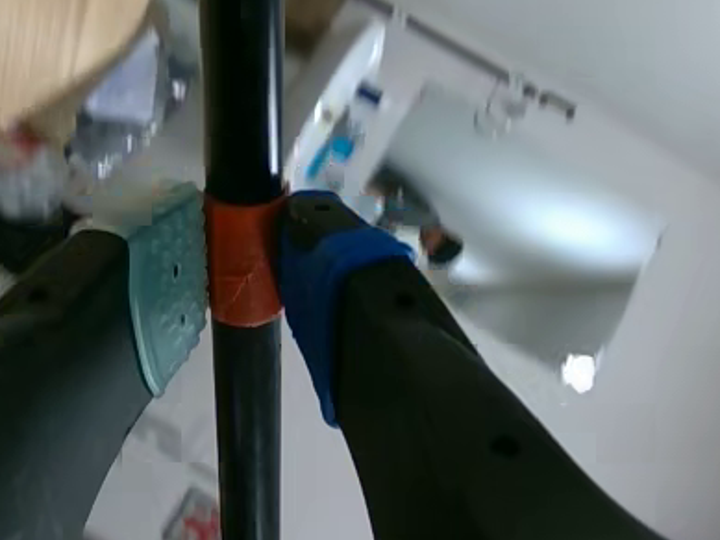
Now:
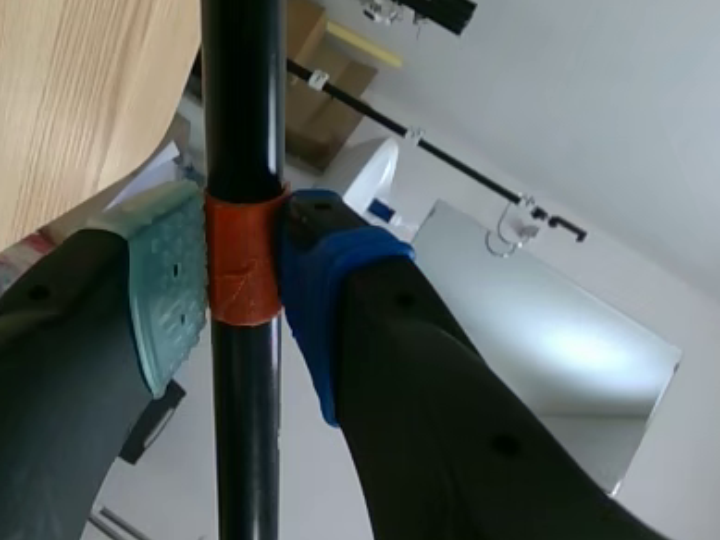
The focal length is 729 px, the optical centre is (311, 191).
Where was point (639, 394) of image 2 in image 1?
[621, 266]
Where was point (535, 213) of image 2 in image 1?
[525, 90]
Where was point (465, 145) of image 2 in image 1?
[453, 23]
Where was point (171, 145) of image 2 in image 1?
[150, 31]
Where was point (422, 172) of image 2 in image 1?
[411, 50]
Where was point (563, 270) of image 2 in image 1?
[551, 149]
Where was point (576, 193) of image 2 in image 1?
[565, 69]
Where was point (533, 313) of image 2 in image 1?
[520, 192]
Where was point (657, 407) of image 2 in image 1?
[641, 279]
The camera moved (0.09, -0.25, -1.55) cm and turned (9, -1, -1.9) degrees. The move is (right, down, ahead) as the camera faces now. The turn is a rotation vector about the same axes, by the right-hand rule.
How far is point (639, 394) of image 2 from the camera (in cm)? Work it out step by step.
Match in image 1: (621, 266)
Lens distortion: small
Without the rotation = (621, 266) rotated by (-9, 1, 1.9) degrees = (641, 397)
Disparity in y = 397 - 394 = 3 px, too small to triangulate
Depth ≈ 225.8 cm
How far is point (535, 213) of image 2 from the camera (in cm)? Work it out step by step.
Match in image 1: (525, 90)
Lens distortion: small
Without the rotation = (525, 90) rotated by (-9, 1, 1.9) degrees = (538, 212)
Disparity in x = 538 - 535 = 3 px, too small to triangulate
Depth ≈ 155.2 cm
